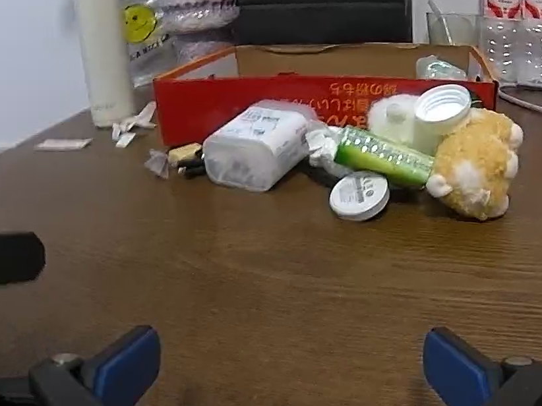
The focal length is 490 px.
To drag a cursor across this photo from the green tube to the yellow plush toy, which way would you move the mouse, right or left? right
Held up as a printed transparency and seen from its reverse side, which side of the green tube would the yellow plush toy be on, right or left? left
